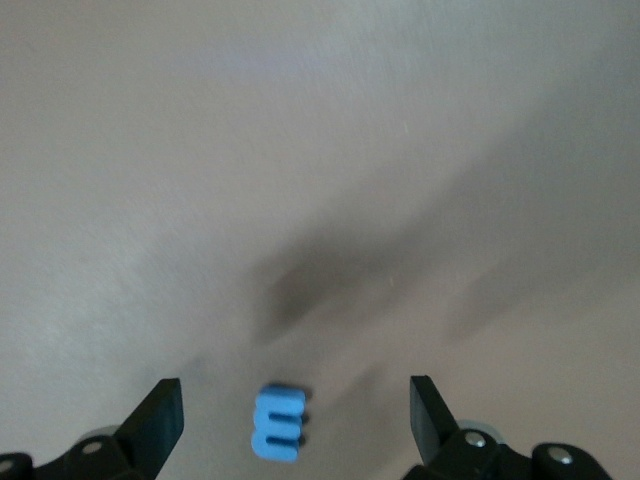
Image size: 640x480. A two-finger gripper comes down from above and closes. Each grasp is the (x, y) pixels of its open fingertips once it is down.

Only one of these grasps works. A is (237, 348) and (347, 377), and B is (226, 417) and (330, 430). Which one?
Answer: B

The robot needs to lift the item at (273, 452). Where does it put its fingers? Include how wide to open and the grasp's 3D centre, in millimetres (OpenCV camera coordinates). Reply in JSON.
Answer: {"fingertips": [[234, 417], [324, 424]], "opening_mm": 46, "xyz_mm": [-22, 91, 196]}

